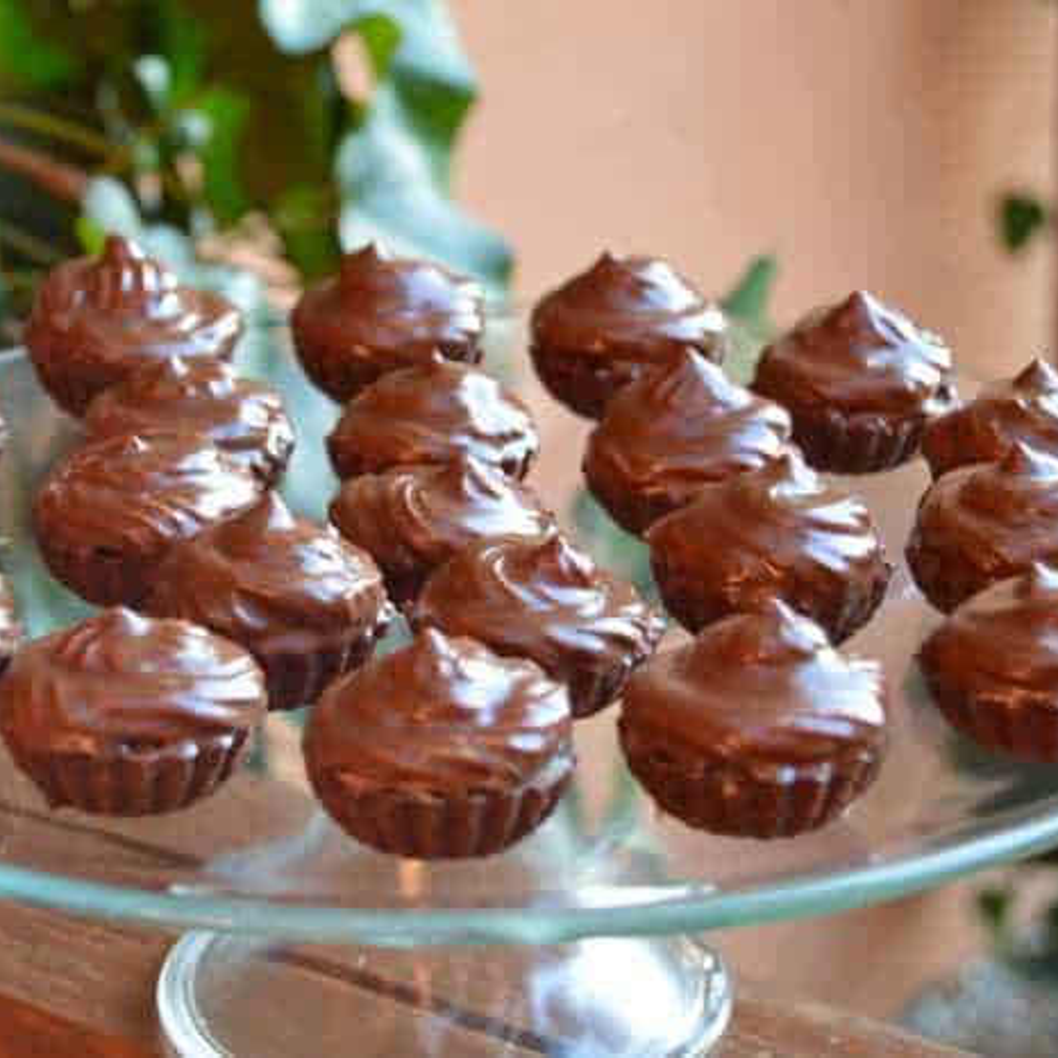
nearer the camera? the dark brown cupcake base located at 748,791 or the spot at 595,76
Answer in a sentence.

Of the dark brown cupcake base located at 748,791 and the spot at 595,76, the camera is closer to the dark brown cupcake base located at 748,791.

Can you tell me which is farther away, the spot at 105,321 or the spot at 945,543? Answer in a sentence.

Between the spot at 945,543 and the spot at 105,321, the one that lies farther from the camera is the spot at 105,321.

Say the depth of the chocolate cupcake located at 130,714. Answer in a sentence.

The distance between the camera and the chocolate cupcake located at 130,714 comes out to 61.7 cm.

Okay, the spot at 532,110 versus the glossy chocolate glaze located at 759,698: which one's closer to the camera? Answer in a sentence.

Between the spot at 532,110 and the glossy chocolate glaze located at 759,698, the one that comes first in depth is the glossy chocolate glaze located at 759,698.

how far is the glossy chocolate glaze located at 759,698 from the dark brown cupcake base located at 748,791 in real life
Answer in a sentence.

The direct distance between the dark brown cupcake base located at 748,791 and the glossy chocolate glaze located at 759,698 works out to 1.8 cm.

